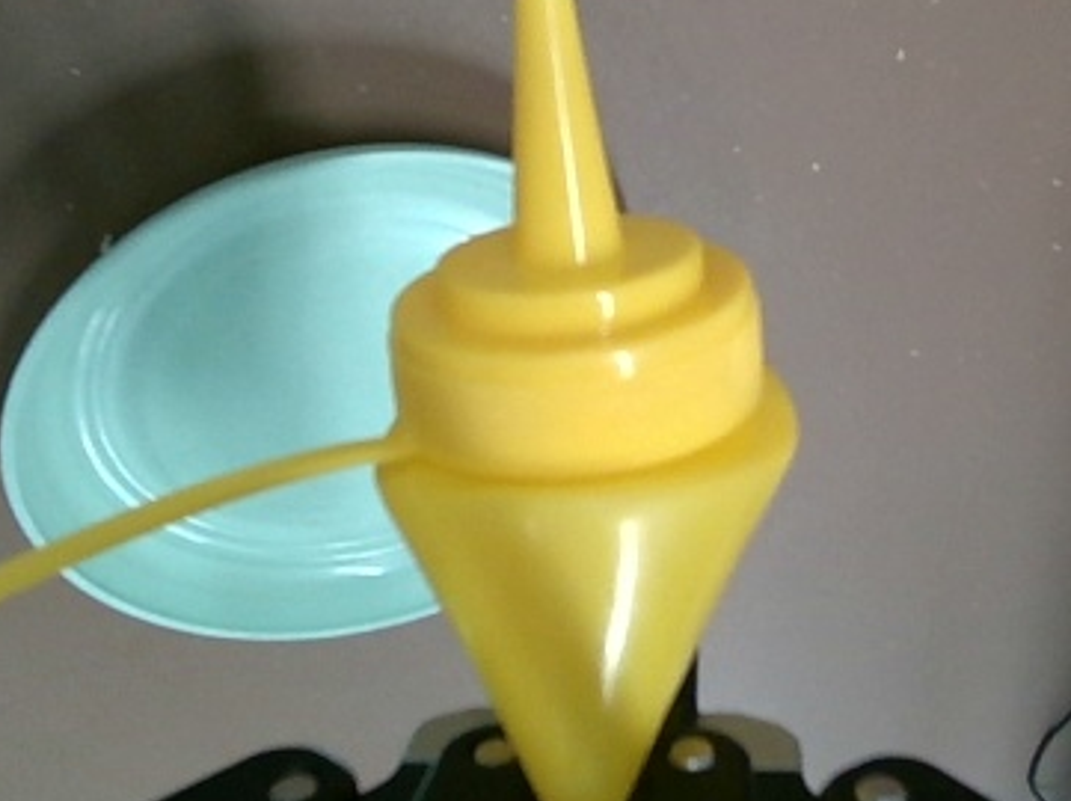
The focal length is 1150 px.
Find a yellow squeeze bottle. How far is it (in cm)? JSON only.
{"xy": [594, 425], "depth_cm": 10.7}
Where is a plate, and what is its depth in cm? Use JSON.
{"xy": [218, 342], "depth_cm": 32.9}
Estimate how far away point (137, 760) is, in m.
0.441
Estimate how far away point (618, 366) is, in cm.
10.7
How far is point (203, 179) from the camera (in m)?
0.305
